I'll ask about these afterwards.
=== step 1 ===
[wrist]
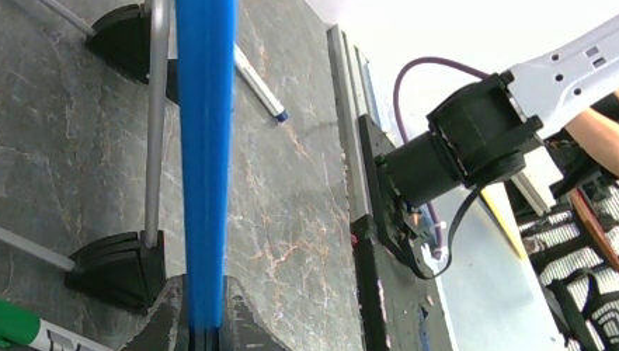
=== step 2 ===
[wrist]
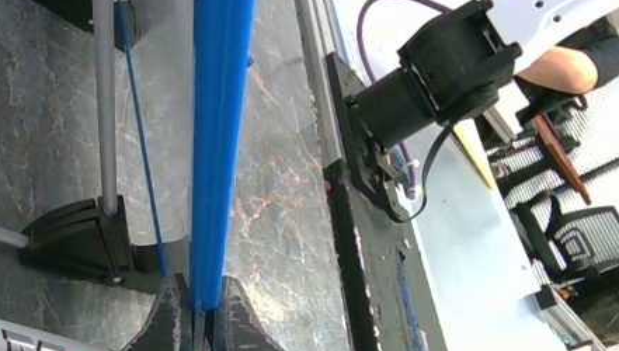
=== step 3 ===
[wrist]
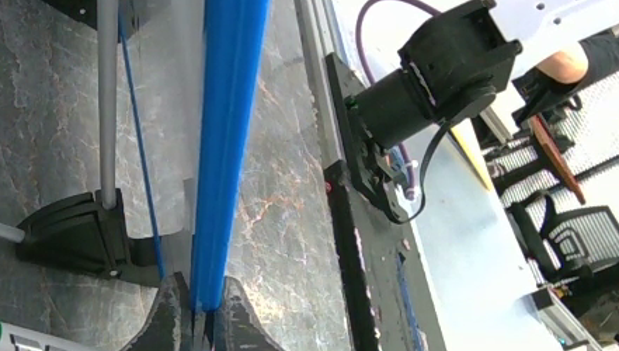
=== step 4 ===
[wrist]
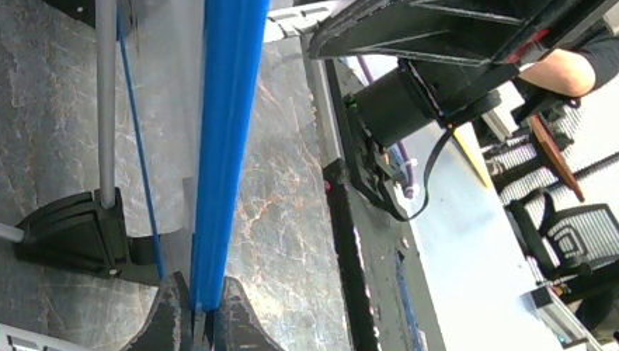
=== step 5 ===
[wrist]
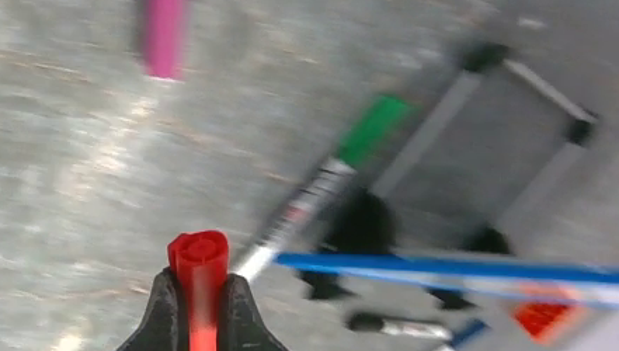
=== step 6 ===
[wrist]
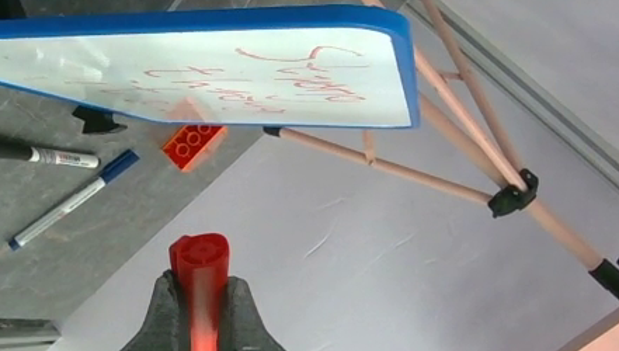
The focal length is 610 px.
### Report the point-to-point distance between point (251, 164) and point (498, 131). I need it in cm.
Around 32.6 centimeters

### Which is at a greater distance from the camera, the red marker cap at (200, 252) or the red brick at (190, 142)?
The red brick

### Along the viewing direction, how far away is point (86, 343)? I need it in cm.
Around 82.8 centimeters

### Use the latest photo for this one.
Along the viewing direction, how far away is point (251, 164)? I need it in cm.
Around 87.6 centimeters

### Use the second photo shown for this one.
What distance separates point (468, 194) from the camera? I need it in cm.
Around 92.2 centimeters

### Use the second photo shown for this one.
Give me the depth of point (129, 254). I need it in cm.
Around 22.5 centimeters

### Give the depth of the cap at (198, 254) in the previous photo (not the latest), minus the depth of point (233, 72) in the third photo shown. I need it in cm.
5.0 centimeters

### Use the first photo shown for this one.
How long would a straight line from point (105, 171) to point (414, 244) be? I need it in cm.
Around 37.1 centimeters

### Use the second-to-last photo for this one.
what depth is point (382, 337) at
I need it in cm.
Around 49.7 centimeters

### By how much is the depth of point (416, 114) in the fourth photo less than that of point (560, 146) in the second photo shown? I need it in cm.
294.4 centimeters

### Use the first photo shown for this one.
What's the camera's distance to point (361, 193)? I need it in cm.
Around 57.5 centimeters

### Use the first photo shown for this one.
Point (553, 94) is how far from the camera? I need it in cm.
Around 55.2 centimeters

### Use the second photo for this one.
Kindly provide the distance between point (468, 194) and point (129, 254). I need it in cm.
Around 75.6 centimeters

